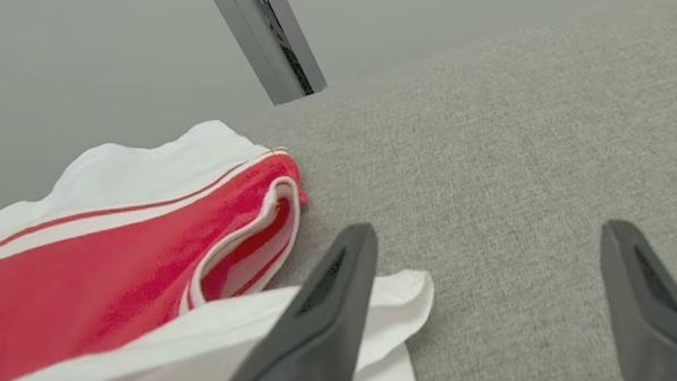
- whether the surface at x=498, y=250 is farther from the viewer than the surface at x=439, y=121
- No.
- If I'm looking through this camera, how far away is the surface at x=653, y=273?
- 81mm.
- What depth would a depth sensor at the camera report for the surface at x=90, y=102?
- 678mm.
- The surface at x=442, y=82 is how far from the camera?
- 311mm.
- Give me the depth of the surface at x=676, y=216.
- 163mm.
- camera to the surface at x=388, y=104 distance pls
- 309mm.
